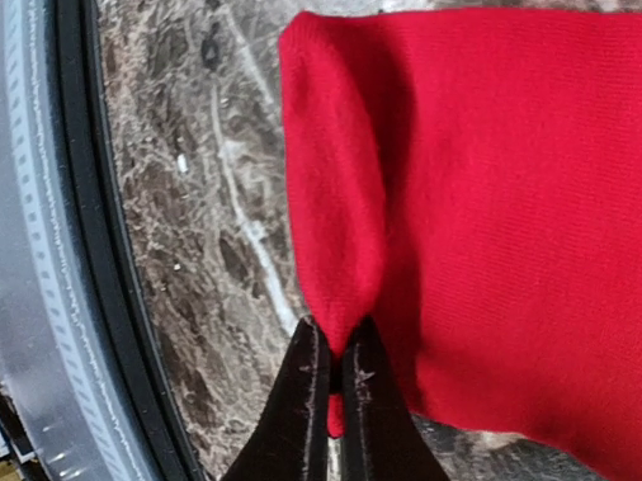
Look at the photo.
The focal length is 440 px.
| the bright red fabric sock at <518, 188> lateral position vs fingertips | 2.9 centimetres to the right |
